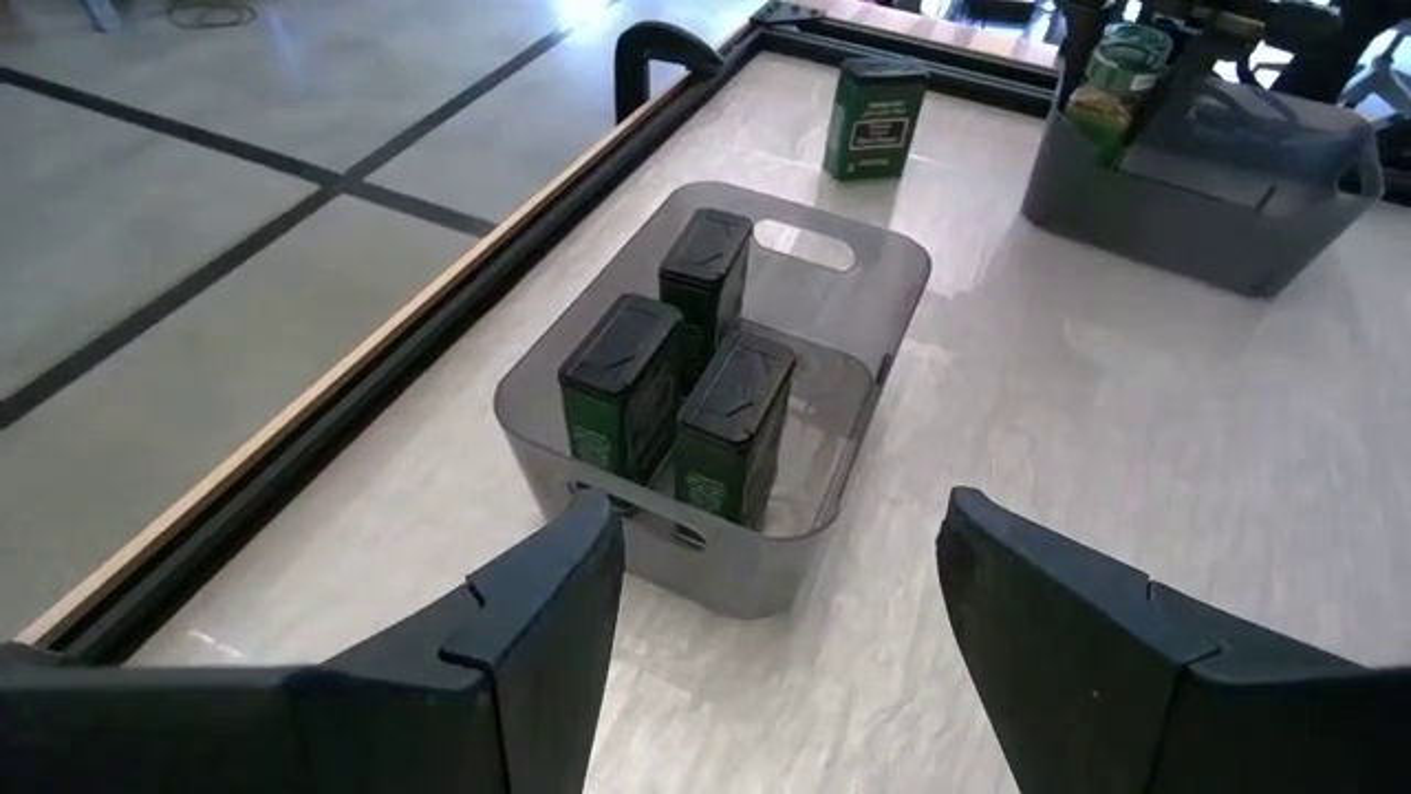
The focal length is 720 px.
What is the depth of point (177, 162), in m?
2.077
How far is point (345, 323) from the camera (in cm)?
162.9
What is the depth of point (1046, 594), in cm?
7.6
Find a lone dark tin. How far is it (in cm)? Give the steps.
Pixel: (876, 115)
Edge pixels: (831, 110), (914, 127)
Apparent span = √((914 - 831)² + (127 - 110)²) = 85 px
True span ≈ 6.4 cm
Depth = focal length · true span / apparent span = 720 · 6.4 / 85 = 54.2 cm
